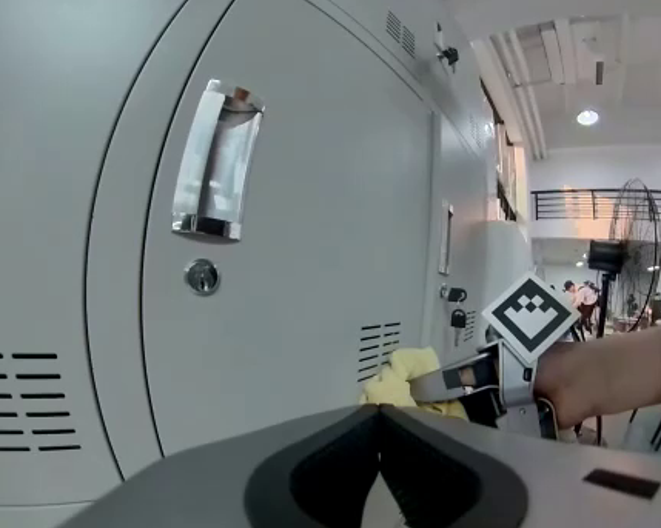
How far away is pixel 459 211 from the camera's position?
1.191 feet

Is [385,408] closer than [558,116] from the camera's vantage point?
Yes

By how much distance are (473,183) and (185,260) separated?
0.506 m

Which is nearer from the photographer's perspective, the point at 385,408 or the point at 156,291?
the point at 385,408

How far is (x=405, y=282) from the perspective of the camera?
27.0 cm

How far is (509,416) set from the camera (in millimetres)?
136

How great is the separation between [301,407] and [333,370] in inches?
1.72

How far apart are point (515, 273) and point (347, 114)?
553 mm

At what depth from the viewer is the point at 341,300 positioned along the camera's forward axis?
0.681 ft

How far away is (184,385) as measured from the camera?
126mm

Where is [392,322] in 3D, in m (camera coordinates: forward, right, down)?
(0.252, 0.069, 0.066)

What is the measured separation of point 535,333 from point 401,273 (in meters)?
0.155

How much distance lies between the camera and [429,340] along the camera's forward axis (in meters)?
0.293

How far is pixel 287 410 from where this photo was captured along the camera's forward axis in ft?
0.552

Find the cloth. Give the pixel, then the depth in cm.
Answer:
(405, 373), 22.3 cm

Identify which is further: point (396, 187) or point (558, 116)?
point (558, 116)

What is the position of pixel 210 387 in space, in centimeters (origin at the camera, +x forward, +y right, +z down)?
(13.6, -8.2, 7.8)

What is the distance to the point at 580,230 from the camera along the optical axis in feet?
9.459
